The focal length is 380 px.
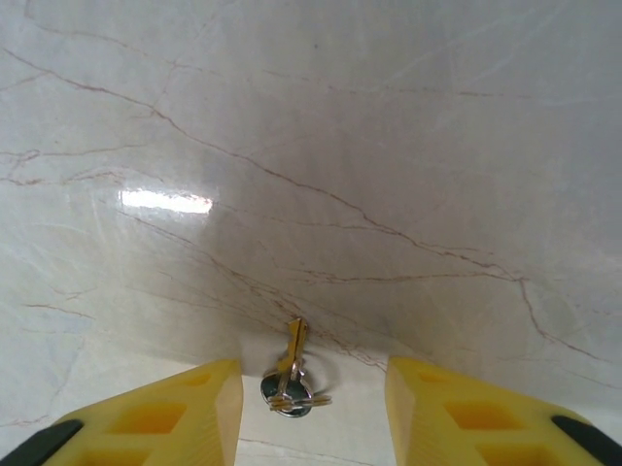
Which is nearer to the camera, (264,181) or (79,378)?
(264,181)

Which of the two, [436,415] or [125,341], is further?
[125,341]

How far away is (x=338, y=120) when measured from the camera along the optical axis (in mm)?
66

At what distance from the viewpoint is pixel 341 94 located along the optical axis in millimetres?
64

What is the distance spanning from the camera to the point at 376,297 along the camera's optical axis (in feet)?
0.27

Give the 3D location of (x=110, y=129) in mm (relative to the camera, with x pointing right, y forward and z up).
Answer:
(-37, 72, 20)

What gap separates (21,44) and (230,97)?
38 millimetres

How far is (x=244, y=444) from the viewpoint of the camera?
4.48 inches

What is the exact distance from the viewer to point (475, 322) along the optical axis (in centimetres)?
8.3

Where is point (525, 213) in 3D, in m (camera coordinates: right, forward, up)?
(0.040, 0.070, 0.004)

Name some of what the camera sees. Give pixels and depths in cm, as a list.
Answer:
- blurry key (293, 373): 9.4 cm

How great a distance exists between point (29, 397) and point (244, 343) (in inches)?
3.04

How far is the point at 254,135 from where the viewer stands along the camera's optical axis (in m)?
0.07

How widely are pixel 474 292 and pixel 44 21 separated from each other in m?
0.10

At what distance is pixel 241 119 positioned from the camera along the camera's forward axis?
68 mm

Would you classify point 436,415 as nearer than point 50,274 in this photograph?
Yes

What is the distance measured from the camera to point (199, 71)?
0.07 meters

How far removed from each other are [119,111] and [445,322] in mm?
79
